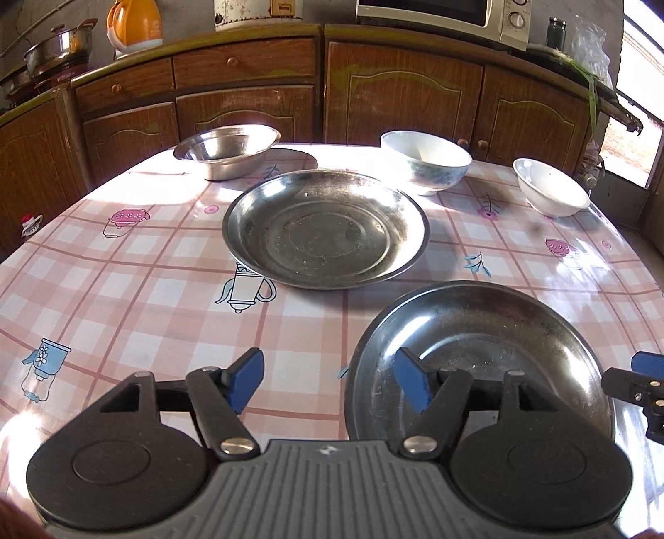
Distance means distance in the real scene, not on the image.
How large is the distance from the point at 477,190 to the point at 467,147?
328 mm

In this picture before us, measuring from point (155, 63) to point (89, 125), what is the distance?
31.8cm

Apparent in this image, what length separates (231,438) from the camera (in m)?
0.063

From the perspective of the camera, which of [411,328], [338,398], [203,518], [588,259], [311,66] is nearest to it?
[203,518]

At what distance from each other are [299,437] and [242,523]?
15.4 cm

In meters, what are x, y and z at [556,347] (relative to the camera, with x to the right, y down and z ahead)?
(0.198, 0.056, 0.214)

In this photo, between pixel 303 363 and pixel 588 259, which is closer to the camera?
pixel 303 363

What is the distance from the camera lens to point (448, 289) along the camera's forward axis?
240 millimetres

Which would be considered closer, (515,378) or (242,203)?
(515,378)

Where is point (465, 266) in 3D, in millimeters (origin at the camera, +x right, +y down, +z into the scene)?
(142, -18, 306)

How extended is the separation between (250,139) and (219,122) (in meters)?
0.314

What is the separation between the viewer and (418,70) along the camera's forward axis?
57.2 cm

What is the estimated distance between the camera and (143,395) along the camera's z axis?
0.249 feet

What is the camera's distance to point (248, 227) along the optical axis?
0.325 metres

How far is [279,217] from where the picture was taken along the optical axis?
0.355 metres

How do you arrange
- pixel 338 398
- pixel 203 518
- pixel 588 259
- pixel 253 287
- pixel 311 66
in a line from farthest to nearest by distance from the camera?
pixel 311 66, pixel 588 259, pixel 253 287, pixel 338 398, pixel 203 518

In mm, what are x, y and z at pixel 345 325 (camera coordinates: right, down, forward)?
(12, 34, 250)

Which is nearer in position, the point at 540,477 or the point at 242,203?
the point at 540,477

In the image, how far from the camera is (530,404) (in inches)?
3.05

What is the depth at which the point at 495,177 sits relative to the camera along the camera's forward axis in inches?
19.35

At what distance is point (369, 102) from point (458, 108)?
22.1 cm

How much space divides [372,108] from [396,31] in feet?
0.677

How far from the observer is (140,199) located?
1.269ft
